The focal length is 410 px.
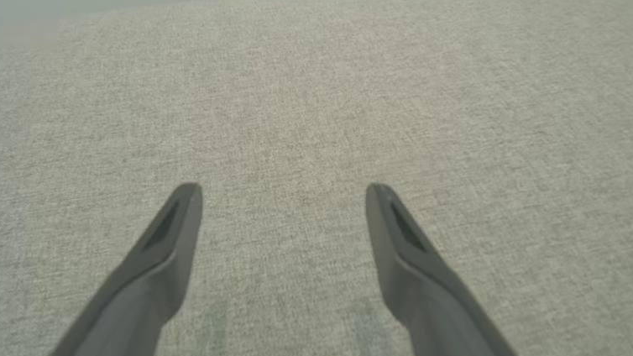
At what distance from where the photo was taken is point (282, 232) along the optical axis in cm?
15.3

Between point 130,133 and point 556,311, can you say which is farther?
point 130,133

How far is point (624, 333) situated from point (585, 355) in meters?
0.016

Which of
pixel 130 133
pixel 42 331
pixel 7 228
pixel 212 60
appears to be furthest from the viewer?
pixel 212 60

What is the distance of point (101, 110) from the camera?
20.2cm

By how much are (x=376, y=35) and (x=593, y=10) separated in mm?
156

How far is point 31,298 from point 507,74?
24.0 cm

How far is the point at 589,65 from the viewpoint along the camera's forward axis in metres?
0.233

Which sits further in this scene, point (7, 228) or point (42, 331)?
point (7, 228)

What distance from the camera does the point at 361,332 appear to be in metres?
0.130

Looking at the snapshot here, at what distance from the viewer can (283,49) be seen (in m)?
0.246

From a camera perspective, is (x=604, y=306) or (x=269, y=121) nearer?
(x=604, y=306)

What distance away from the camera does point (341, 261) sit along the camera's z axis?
0.145 m

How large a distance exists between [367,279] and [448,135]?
3.30 inches

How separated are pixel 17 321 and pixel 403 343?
0.126m

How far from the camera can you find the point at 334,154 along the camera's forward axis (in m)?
0.181

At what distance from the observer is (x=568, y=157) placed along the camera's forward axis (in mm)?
183

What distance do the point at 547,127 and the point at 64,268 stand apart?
21.2 centimetres

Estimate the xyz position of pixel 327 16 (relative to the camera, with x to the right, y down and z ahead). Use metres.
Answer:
(0.008, -0.112, 0.283)

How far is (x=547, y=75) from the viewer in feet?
0.740

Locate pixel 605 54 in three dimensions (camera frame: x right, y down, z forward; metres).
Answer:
(0.163, -0.070, 0.243)

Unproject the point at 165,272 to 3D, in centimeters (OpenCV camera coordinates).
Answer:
(-2.9, 1.8, 7.6)

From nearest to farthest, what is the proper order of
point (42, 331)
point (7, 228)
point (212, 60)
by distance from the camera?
point (42, 331) < point (7, 228) < point (212, 60)
